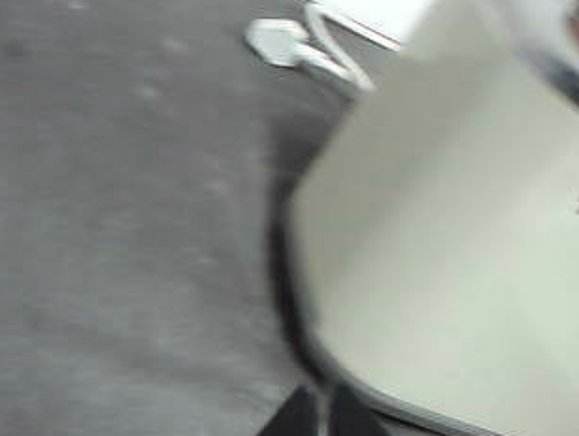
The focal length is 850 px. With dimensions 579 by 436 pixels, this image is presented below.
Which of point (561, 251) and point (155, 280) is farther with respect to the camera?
point (155, 280)

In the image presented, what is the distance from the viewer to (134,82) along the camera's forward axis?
511mm

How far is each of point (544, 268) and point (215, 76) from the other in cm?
30.4

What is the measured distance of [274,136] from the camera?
55.1cm

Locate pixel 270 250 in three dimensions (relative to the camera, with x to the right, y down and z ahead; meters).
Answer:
(-0.010, 0.017, 0.454)

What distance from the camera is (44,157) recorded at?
16.35 inches

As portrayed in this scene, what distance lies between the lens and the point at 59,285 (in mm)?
358

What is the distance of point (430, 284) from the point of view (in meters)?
0.343

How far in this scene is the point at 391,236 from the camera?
1.157 ft

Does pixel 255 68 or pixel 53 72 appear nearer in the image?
pixel 53 72

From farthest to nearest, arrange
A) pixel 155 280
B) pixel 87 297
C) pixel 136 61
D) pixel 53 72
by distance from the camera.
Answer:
pixel 136 61 > pixel 53 72 > pixel 155 280 > pixel 87 297

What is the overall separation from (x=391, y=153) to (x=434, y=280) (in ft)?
0.200

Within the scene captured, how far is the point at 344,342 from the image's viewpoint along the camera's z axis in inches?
14.64

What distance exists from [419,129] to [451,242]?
5.1 centimetres

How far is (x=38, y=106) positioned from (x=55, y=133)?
0.066 ft

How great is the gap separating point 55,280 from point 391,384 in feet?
0.488

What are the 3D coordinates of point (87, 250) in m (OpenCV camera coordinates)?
(-0.089, 0.014, 0.382)

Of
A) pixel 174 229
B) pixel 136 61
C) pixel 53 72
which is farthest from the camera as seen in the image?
pixel 136 61

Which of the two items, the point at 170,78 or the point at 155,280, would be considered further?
the point at 170,78

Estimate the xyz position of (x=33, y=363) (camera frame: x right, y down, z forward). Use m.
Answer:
(-0.094, 0.054, 0.322)

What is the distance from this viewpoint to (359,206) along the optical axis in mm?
378

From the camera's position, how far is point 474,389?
0.374 meters

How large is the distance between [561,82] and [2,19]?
32.6cm
